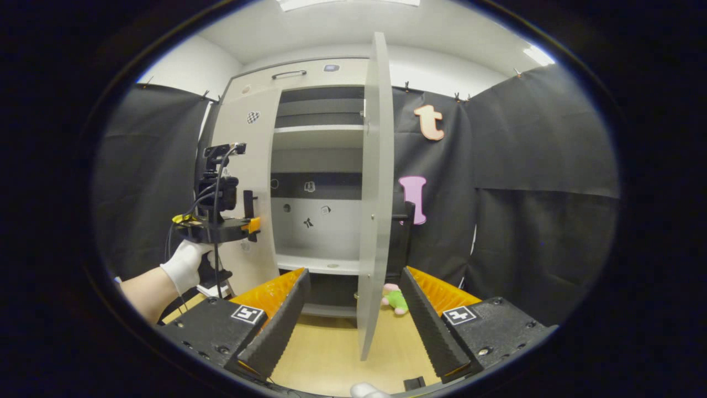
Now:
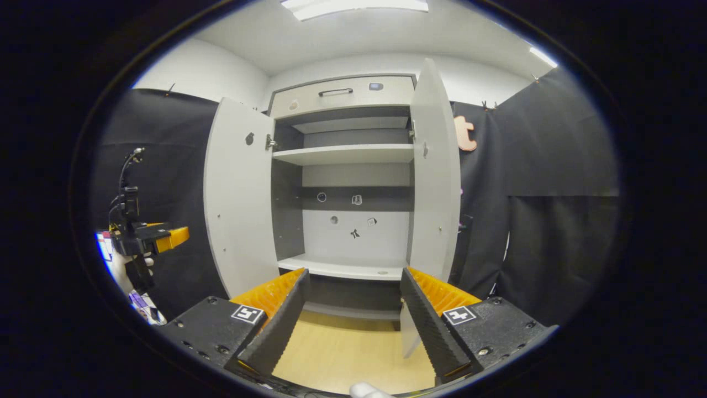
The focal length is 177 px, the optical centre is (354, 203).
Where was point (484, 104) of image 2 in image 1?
[456, 95]
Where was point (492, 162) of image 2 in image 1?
[460, 153]
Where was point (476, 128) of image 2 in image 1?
[445, 118]
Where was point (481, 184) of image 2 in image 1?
[447, 175]
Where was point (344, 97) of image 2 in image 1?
[297, 78]
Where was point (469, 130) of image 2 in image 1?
[437, 120]
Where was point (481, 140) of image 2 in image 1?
[449, 130]
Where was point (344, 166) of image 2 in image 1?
[297, 152]
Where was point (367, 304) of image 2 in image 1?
[322, 298]
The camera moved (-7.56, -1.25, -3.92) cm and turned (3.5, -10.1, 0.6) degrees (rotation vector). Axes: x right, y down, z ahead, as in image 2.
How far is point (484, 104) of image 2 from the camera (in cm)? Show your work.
Same point in image 1: (456, 95)
Lens distortion: too large to triangulate
Estimated depth ≈ 87.0 cm
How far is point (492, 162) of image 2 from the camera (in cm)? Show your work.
Same point in image 1: (460, 153)
Lens distortion: too large to triangulate
Estimated depth ≈ 87.9 cm
